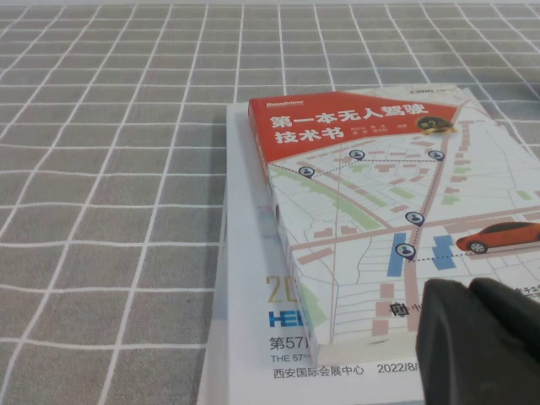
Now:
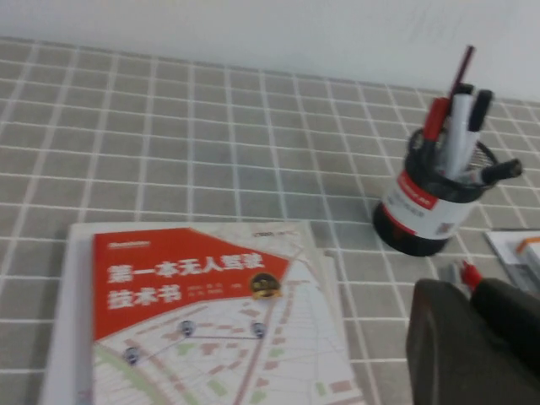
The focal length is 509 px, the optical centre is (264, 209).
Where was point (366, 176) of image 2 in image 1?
[523, 68]
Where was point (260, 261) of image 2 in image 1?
[423, 109]
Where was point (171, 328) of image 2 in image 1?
[341, 155]
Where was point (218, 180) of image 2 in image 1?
[360, 78]
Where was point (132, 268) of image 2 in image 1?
[292, 118]
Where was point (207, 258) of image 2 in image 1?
[366, 109]
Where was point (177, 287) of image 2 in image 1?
[339, 128]
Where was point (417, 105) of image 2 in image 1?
out of view
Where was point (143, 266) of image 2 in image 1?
[301, 116]
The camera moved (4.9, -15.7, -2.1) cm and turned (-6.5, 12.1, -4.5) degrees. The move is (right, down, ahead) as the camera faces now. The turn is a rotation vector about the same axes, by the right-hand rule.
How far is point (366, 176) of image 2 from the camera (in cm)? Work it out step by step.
Match in image 1: (523, 68)
Lens distortion: small
With the camera's turn undone = (523, 68) rotated by (6.5, -12.1, 4.5) degrees = (417, 34)
Parallax in y = 34 - 176 = -142 px
Pixels from centre = 34 - 209 = -175 px
Depth = (focal length * move down - pixels from centre * move ahead) / parallax = (509 * (-15.7) - (-175) * (-2.1)) / (-142) = (-7991.3 - 367.5) / (-142) = -8358.8 / (-142) = 58.9 cm
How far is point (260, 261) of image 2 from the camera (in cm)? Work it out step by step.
Match in image 1: (423, 109)
Lens distortion: small
With the camera's turn undone = (423, 109) rotated by (6.5, -12.1, 4.5) degrees = (323, 62)
Parallax in y = 62 - 261 = -199 px
Pixels from centre = 62 - 209 = -147 px
Depth = (focal length * move down - pixels from centre * move ahead) / parallax = (509 * (-15.7) - (-147) * (-2.1)) / (-199) = (-7991.3 - 308.7) / (-199) = -8300 / (-199) = 41.7 cm
